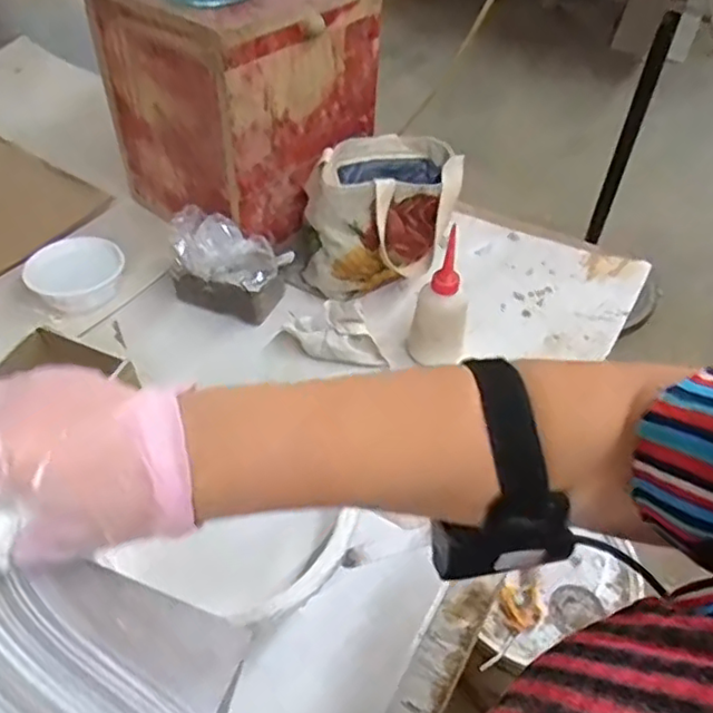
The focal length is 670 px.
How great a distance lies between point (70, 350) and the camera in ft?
2.143

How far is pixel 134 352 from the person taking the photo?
788 mm

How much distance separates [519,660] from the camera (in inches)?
36.94

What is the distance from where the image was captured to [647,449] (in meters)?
0.265

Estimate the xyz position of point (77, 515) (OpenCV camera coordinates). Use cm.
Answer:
(-10.6, 6.0, 25.3)

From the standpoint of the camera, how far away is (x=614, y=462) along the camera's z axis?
0.282 meters

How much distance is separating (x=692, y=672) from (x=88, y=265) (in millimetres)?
789

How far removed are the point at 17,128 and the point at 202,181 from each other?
0.641 meters

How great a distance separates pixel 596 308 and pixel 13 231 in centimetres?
78.0

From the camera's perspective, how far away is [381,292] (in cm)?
86.4

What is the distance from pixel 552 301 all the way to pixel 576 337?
0.227 feet

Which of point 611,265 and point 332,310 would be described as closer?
point 332,310

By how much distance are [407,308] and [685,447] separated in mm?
611

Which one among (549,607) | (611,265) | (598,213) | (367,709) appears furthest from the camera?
(598,213)

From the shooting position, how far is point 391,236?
0.827 meters

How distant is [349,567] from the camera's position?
608 mm

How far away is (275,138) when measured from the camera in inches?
31.15

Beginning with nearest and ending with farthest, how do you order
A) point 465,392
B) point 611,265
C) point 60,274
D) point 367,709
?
point 465,392
point 367,709
point 60,274
point 611,265

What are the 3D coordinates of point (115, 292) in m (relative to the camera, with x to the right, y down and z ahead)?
(-0.295, -0.078, 0.815)

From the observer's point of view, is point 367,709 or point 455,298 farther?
point 455,298

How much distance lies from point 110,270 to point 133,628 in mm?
640

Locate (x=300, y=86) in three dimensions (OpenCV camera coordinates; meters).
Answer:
(-0.065, -0.313, 0.772)

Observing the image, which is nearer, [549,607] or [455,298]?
[455,298]
